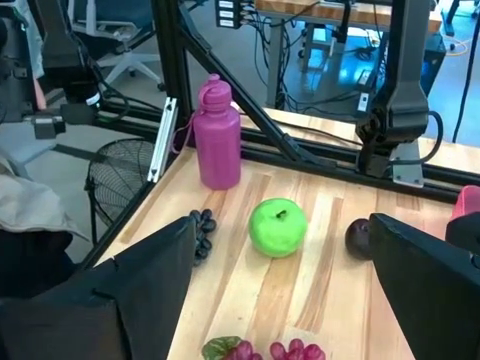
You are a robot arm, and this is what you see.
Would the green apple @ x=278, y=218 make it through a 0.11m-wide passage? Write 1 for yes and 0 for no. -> 1
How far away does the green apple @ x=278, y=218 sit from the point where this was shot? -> 0.433m
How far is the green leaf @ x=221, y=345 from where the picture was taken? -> 0.344m
